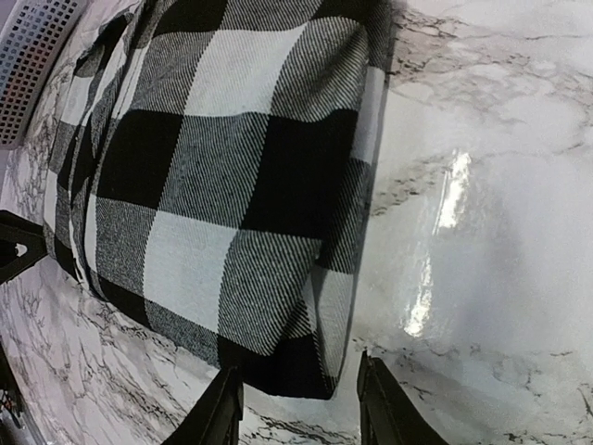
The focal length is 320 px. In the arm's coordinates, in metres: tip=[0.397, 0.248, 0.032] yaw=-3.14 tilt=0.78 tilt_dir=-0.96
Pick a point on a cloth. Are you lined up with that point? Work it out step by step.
Cloth: at (208, 176)
Spot straight below the gripper: (307, 372)
Gap right in the picture: about -0.025 m
Gap up in the picture: about 0.068 m
Picture right, in the arm's axes = (cos(yaw), sin(yaw)) = (cos(-3.14), sin(-3.14)) = (-1.000, -0.002)
Picture up, in the arm's axes = (-sin(yaw), cos(yaw)) = (0.002, -1.000)
Move = gap right * picture right + gap up * picture up = -0.025 * (-1.000, -0.002) + 0.068 * (0.002, -1.000) = (0.025, -0.068) m
Target = tip + move = (0.397, 0.248) + (0.025, -0.068) = (0.422, 0.180) m
Distance to move = sqrt(0.025^2 + (-0.068)^2) = 0.072 m
Lined up (within 0.02 m)? 0.072 >= 0.02, so no
